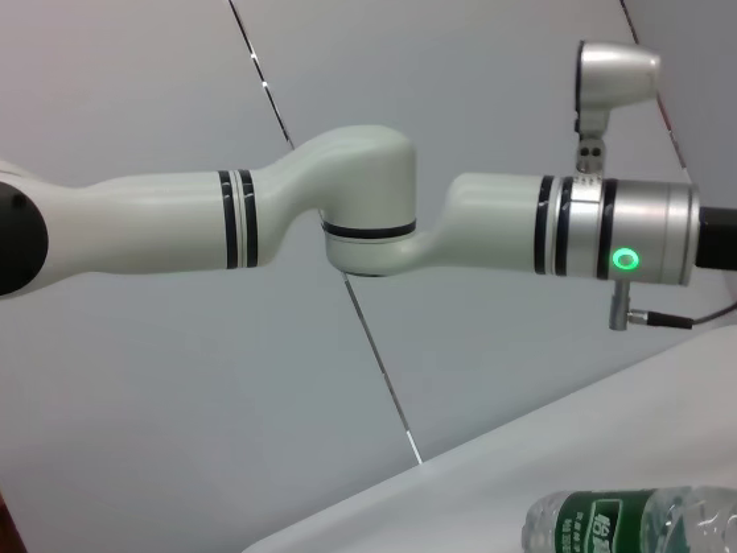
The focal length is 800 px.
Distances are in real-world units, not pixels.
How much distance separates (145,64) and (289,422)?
0.391 m

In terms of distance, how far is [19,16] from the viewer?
2.588 feet

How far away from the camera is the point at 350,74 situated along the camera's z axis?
844 mm

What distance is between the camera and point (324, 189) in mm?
472

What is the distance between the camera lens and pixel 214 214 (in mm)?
454

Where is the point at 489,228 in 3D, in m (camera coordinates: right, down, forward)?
(0.070, -0.028, 0.461)

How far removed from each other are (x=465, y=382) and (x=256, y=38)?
0.422 metres

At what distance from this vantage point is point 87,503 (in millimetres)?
804

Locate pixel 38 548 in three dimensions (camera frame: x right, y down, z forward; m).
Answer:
(-0.323, 0.267, 0.797)

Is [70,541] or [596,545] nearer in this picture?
[596,545]

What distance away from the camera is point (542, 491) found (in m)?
0.651

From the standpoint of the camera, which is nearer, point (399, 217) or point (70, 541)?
point (399, 217)

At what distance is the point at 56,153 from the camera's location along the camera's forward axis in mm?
794

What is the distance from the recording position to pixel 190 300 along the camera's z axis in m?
0.819

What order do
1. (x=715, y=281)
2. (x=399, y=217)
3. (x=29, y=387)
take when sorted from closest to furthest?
(x=399, y=217) < (x=29, y=387) < (x=715, y=281)

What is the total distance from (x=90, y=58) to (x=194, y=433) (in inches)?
15.19

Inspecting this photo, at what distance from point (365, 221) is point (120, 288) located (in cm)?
41.3

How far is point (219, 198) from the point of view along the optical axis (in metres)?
0.457

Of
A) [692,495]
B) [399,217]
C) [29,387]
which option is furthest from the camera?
[29,387]

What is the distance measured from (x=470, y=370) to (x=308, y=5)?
1.380 feet

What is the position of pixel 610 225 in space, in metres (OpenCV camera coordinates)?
(0.135, -0.029, 0.443)

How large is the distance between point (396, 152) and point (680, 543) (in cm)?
26.0

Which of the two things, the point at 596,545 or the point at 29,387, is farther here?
the point at 29,387
